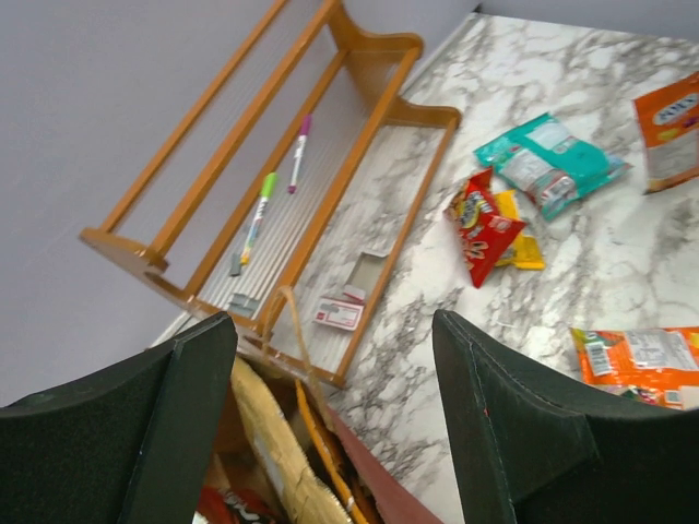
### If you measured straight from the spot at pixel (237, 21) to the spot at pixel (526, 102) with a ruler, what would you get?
Around 47.5 cm, point to point.

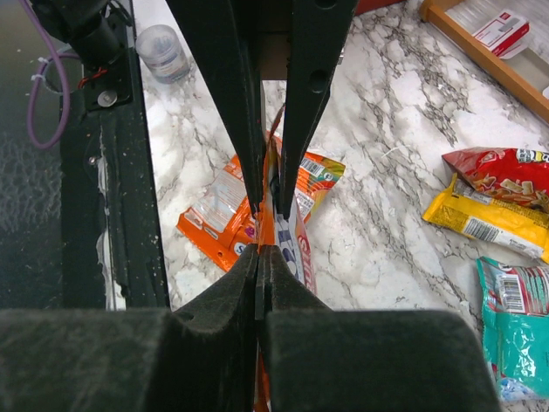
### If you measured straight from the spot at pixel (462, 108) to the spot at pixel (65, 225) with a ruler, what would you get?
Around 53.2 cm, point to point.

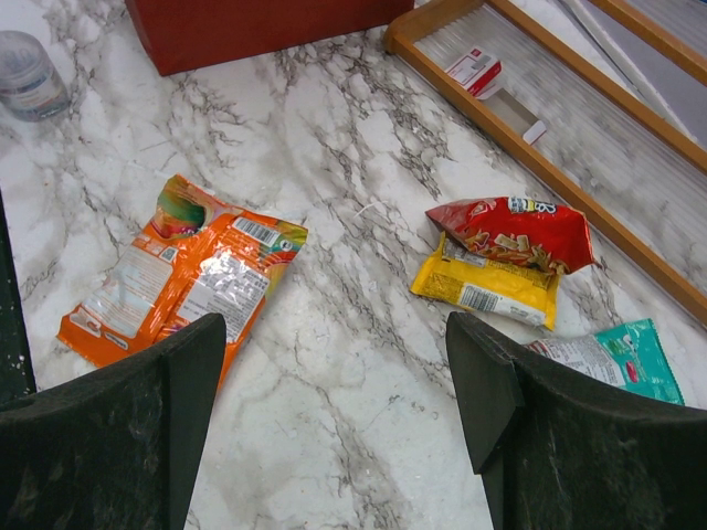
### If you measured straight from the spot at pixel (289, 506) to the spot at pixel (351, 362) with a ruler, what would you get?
Around 11.5 cm, point to point.

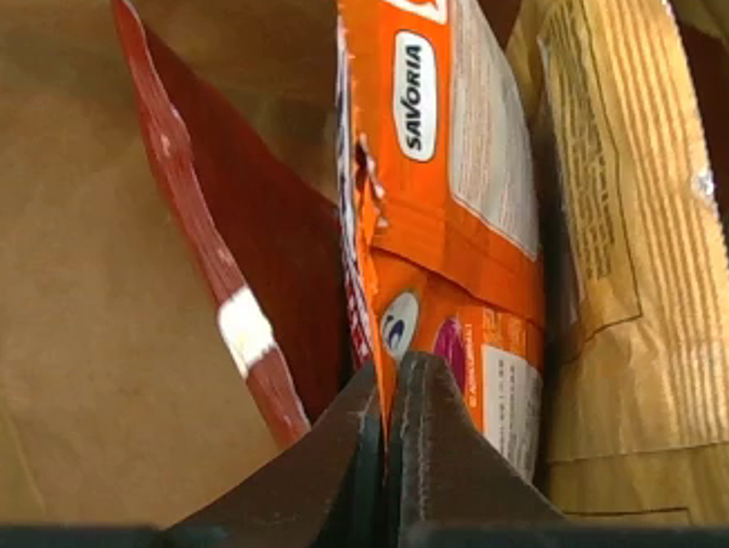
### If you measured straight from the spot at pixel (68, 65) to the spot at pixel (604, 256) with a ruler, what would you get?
Around 16.7 cm, point to point.

